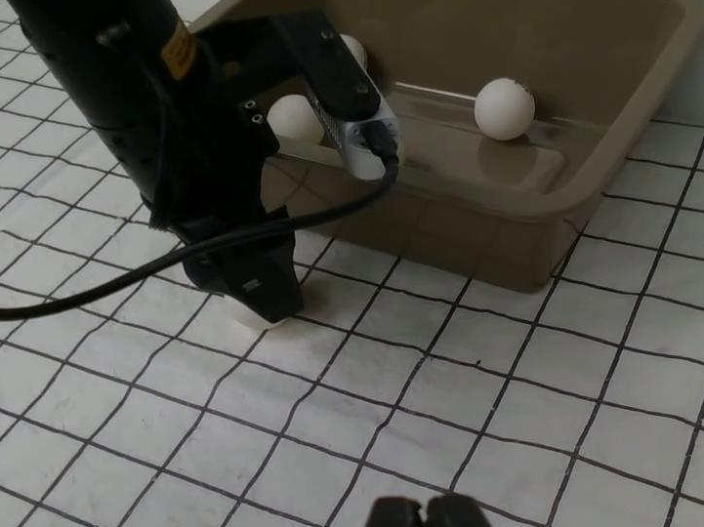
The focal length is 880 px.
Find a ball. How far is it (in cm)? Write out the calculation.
Location: (506, 101)
Opposite edges: (505, 78), (505, 140)
Apparent size = 140 - 78 = 62 px
Physical size: about 4.1 cm
Distance = focal length * physical size / apparent size = 880 * 4.1 / 62 = 58.2 cm
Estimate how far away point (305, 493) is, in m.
0.44
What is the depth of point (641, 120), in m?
0.47
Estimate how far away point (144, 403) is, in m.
0.50
